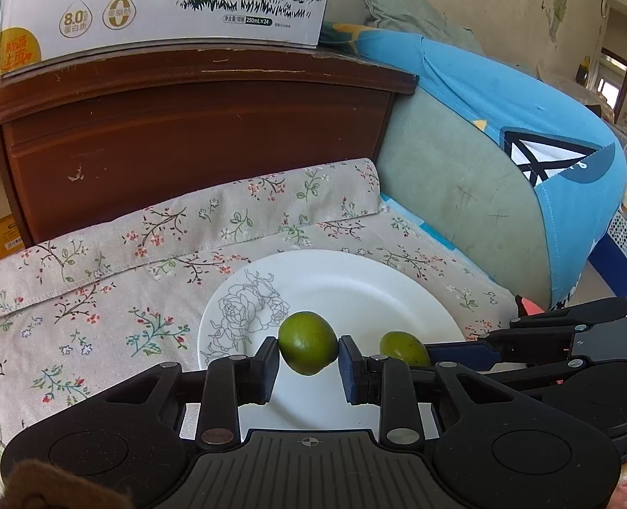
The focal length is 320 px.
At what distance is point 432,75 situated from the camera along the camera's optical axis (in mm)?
340

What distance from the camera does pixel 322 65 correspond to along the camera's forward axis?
0.27 meters

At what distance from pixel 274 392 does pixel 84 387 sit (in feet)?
0.42

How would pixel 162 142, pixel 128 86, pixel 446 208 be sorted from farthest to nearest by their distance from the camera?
pixel 446 208
pixel 162 142
pixel 128 86

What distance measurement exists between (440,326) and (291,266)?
137mm

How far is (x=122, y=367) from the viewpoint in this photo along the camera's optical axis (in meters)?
0.17

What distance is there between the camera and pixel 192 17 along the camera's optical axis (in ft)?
0.72

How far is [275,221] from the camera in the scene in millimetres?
327

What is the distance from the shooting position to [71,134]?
18.5 centimetres

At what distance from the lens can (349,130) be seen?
0.37 m

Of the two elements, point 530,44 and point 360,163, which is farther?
point 530,44

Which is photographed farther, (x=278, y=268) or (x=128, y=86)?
(x=278, y=268)

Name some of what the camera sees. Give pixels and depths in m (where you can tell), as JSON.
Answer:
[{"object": "dark wooden cabinet", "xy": [192, 144], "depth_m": 0.263}, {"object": "round green fruit", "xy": [308, 342], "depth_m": 0.139}, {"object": "milk carton box", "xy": [162, 12]}, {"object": "white plate", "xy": [353, 288], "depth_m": 0.274}]

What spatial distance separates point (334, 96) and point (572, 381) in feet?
1.11

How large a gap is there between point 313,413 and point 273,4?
1.221 ft

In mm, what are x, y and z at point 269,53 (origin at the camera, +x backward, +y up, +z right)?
(-235, 176, -38)

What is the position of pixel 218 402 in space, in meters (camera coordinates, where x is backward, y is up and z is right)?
(-0.073, -0.038, -0.025)

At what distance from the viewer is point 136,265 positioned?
24.6cm
